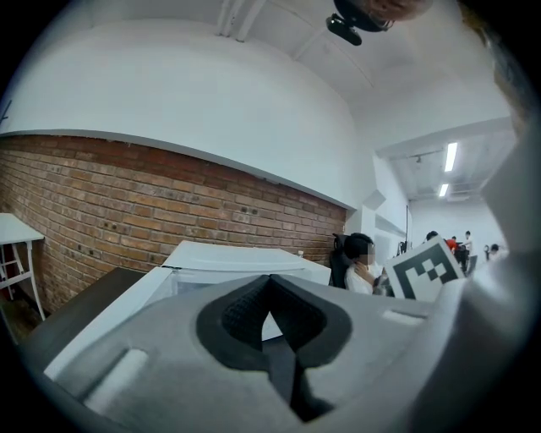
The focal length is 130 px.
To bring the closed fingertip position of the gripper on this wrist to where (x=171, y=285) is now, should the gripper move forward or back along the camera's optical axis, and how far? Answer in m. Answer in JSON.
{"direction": "forward", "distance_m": 0.070}

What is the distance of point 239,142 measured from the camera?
63.4 centimetres

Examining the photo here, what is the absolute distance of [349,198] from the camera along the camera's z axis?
3.632 feet

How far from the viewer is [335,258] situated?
840mm

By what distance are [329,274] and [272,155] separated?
26.98 inches

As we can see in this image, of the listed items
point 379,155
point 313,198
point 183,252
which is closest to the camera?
point 183,252

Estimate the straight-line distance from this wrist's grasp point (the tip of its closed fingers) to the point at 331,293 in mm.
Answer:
49

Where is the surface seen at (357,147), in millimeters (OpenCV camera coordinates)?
(1047, -807, 1241)

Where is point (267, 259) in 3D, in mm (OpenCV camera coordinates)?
(-8, 138, 385)

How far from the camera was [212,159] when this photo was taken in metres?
0.624

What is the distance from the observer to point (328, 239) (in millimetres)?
1142

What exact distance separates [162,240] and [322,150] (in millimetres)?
1277

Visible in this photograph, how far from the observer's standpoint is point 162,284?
0.468ft

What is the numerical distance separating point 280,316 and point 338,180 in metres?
1.186

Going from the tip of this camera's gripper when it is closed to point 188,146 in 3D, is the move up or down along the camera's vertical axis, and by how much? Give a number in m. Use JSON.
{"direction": "up", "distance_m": 0.384}

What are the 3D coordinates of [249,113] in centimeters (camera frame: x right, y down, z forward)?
(-12.6, -62.7, 66.1)

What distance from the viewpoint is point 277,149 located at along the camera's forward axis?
748mm

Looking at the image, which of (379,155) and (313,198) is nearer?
(313,198)

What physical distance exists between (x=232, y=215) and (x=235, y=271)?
20.40 inches

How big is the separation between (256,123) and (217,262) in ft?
2.578

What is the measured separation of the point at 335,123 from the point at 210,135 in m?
1.276

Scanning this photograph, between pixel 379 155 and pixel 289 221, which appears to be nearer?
pixel 289 221

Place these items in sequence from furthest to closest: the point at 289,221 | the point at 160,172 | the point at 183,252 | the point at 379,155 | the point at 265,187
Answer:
1. the point at 379,155
2. the point at 289,221
3. the point at 265,187
4. the point at 160,172
5. the point at 183,252

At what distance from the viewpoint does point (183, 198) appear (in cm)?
61.4

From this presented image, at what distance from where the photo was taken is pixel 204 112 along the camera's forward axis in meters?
0.534

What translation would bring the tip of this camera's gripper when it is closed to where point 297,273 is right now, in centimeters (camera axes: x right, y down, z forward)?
(7.2, 11.5, 23.3)

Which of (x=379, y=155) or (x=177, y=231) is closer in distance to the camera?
(x=177, y=231)
